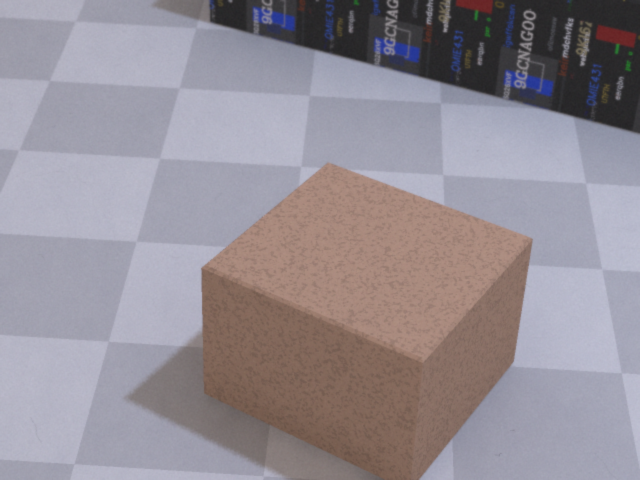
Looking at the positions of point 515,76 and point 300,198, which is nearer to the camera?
point 300,198

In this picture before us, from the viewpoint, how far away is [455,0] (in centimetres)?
50.7

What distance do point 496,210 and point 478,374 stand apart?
103mm

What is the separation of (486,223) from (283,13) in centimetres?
20.1

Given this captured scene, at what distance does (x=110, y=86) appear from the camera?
0.519 metres

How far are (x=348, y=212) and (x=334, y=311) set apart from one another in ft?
0.144

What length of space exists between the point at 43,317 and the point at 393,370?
0.408 ft

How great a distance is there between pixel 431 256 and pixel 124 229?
0.125 metres

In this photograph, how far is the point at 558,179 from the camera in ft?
1.563

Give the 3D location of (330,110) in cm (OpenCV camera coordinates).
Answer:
(0.4, -4.9, 51.0)

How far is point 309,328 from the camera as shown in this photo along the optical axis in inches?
13.50

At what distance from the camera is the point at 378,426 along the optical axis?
0.347m

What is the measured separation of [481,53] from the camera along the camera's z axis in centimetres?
51.4

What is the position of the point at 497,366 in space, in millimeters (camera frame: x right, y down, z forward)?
(50, 36, 383)

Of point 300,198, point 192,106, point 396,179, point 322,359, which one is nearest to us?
point 322,359

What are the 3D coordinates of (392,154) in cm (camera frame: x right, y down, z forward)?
(2.6, -3.1, 48.6)

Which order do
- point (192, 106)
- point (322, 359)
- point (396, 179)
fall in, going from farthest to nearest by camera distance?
point (192, 106)
point (396, 179)
point (322, 359)

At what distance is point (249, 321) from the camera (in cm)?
35.4

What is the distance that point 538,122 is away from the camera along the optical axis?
50.8cm

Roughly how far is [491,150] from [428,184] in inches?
1.33

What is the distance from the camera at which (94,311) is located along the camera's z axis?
40.9 cm

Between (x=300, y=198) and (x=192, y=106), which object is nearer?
(x=300, y=198)
